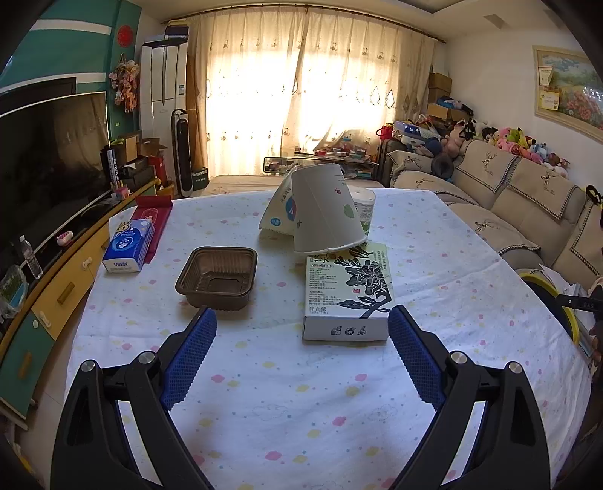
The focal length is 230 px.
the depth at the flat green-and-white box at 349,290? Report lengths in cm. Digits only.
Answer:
18.4
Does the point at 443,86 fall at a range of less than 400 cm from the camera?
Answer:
yes
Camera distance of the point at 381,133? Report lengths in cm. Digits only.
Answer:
240.3
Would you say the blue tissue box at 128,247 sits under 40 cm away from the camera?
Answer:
yes
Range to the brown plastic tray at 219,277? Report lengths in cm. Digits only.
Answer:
23.2
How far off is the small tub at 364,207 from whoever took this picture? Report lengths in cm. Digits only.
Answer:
25.7
